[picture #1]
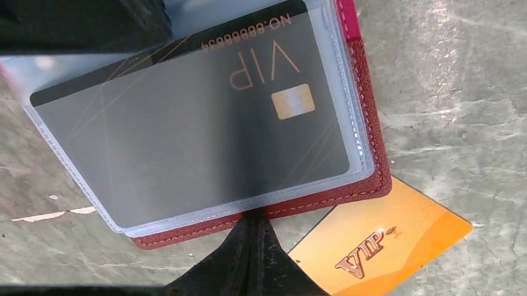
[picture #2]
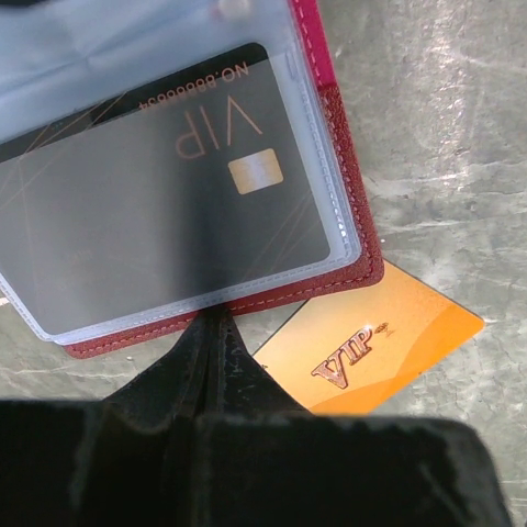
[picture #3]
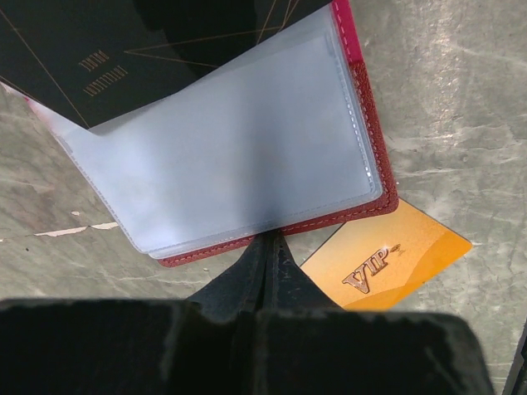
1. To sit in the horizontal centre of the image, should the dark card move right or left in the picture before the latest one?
right
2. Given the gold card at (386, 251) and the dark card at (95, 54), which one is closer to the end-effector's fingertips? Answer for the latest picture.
gold card
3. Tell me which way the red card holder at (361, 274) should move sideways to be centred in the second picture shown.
left
